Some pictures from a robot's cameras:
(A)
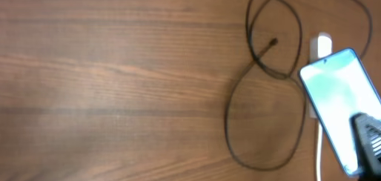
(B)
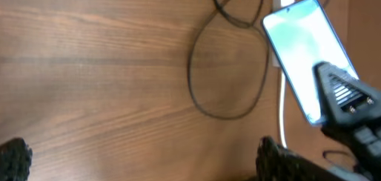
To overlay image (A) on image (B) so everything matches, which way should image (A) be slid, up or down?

Up

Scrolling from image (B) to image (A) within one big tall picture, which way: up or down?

Up

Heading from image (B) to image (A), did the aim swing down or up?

Up

